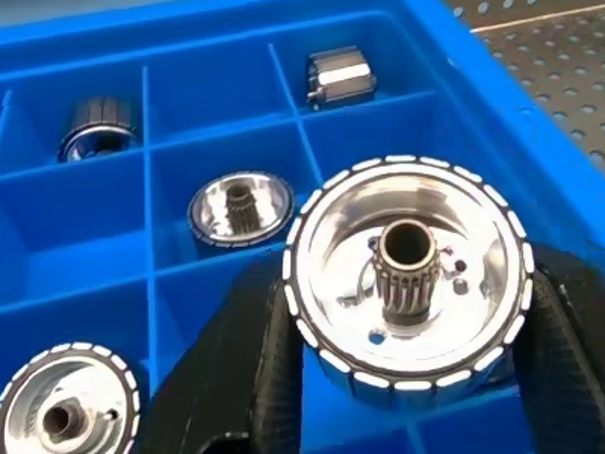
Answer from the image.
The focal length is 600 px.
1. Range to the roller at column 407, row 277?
3.4 in
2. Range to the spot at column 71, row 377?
6.2 in
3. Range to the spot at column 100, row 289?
6.4 in
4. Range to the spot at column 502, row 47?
13.1 in
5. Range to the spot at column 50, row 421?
5.8 in
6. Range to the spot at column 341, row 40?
9.5 in
